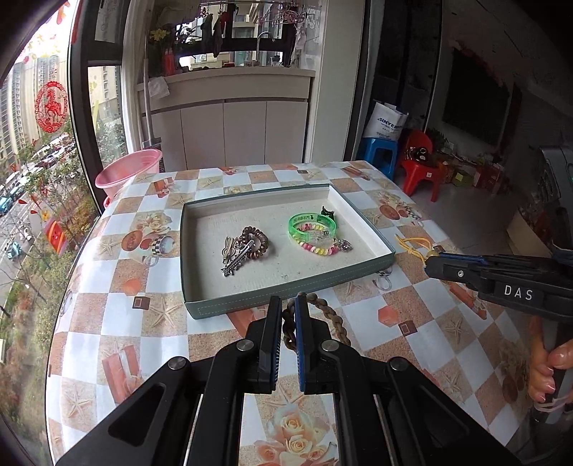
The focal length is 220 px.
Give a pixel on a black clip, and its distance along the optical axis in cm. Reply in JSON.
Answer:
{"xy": [328, 214], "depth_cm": 37.5}

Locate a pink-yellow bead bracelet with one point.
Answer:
(324,251)

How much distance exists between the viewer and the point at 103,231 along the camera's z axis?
1.013 feet

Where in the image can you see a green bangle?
[312, 227]

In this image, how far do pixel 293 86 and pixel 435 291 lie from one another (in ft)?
4.738

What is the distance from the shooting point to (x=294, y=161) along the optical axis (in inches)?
63.31

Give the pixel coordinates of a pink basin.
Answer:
(129,172)

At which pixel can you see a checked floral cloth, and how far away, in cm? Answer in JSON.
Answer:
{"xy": [125, 315], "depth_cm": 21.4}

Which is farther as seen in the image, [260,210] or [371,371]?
[260,210]

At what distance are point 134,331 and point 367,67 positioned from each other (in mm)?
1670

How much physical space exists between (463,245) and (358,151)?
1130mm

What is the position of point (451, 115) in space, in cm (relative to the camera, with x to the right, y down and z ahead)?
(204.5, -163.4, 185.9)

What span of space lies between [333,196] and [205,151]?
1.283m

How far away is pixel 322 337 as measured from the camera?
8.5cm

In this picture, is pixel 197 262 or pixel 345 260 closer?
pixel 197 262

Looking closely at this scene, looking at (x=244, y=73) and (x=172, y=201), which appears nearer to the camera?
(x=172, y=201)

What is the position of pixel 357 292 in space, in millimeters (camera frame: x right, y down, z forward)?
(93, 64, 284)

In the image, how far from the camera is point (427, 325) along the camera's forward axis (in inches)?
9.62

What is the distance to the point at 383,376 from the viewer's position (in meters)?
0.061

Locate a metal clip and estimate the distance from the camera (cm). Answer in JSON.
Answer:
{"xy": [245, 249], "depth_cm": 29.9}

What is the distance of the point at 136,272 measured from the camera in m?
0.265

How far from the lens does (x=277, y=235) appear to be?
0.351 m

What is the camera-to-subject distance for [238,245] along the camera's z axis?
1.027 feet
